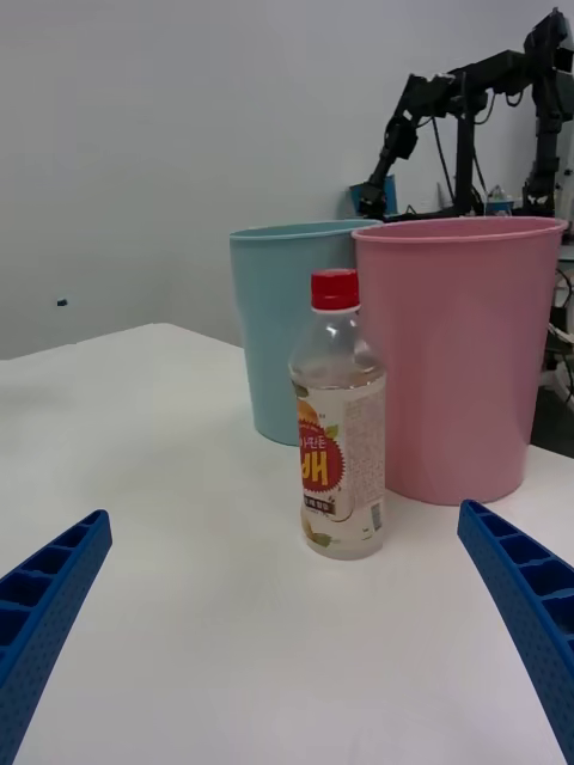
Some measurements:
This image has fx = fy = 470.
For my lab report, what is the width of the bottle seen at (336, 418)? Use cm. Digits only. 5.9
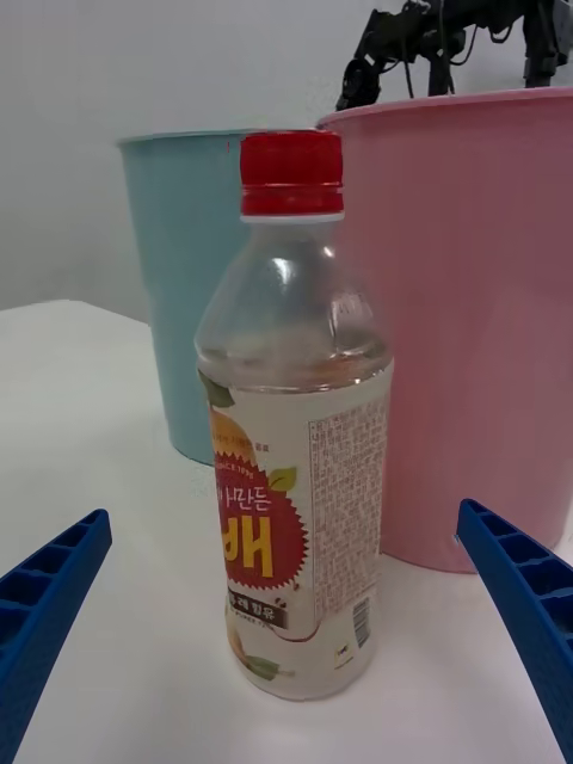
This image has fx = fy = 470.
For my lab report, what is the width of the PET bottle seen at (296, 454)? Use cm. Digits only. 5.9
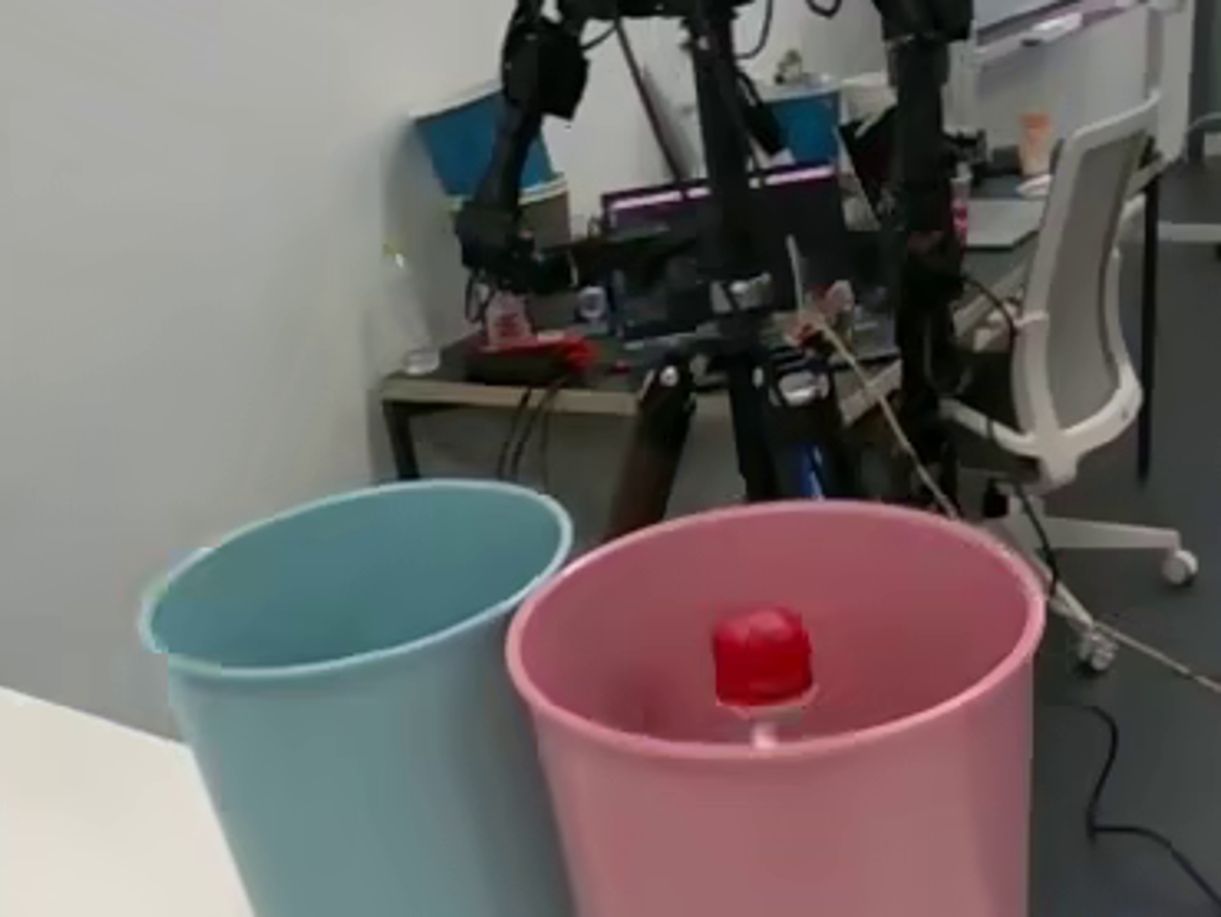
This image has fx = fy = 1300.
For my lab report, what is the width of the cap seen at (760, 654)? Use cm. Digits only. 3.0
